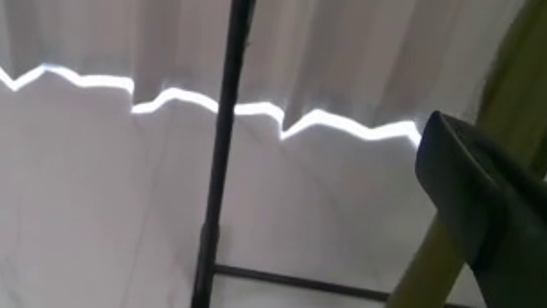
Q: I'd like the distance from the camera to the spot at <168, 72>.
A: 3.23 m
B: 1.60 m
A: B
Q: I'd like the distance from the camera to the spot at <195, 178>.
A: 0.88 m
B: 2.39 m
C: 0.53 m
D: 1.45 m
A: D
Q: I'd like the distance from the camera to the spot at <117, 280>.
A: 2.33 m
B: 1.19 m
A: B
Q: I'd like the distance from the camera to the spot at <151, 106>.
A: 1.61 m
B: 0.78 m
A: A
